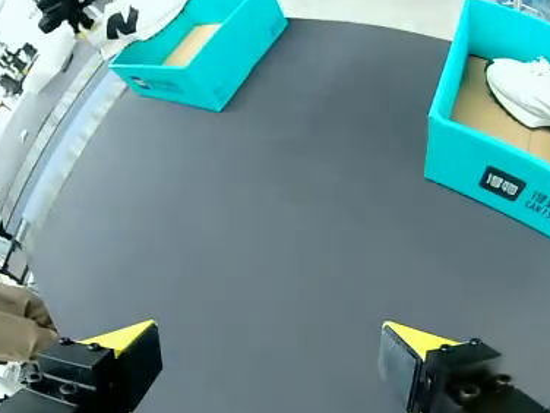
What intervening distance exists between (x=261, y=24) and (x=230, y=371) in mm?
678

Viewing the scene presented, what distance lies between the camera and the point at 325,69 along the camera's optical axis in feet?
1.854

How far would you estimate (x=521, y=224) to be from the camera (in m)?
0.331

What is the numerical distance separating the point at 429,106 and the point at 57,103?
1552 millimetres

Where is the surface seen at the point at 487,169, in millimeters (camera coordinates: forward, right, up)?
(300, 252, 46)

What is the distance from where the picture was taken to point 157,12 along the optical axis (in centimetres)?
47.8

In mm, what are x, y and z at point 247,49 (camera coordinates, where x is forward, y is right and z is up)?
(603, -57, 340)

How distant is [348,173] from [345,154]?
35 millimetres

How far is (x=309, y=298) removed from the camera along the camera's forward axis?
1.359 ft

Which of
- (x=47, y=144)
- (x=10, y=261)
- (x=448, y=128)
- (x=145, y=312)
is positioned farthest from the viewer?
(x=10, y=261)

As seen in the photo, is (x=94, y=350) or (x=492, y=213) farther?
(x=492, y=213)

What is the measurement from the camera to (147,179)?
0.639m

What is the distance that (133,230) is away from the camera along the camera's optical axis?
0.595 meters

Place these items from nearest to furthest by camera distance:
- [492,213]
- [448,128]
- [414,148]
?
[448,128], [492,213], [414,148]

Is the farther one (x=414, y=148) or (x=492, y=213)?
(x=414, y=148)

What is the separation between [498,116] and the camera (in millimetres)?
391

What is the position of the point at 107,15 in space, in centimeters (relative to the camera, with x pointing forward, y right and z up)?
(48.3, -34.8, 40.3)

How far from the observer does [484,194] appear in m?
0.344

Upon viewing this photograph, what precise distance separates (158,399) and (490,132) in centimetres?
70.8

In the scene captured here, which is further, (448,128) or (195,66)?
(195,66)

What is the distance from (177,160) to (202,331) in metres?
0.351

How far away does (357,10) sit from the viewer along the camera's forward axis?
1.737 metres

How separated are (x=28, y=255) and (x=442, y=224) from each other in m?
1.139
